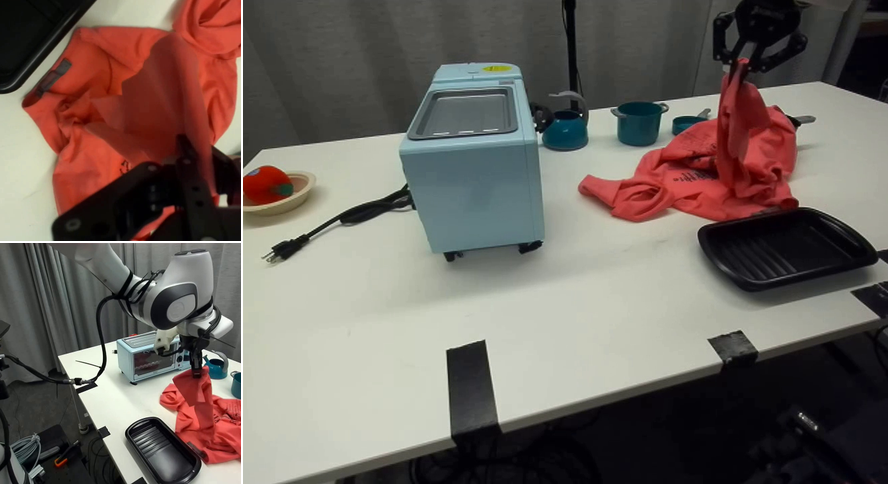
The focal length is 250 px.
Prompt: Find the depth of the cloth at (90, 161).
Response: Around 35.1 centimetres.

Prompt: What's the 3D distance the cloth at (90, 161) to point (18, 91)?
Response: Around 14.1 centimetres.

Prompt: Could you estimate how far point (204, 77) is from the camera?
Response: Around 35.7 centimetres.

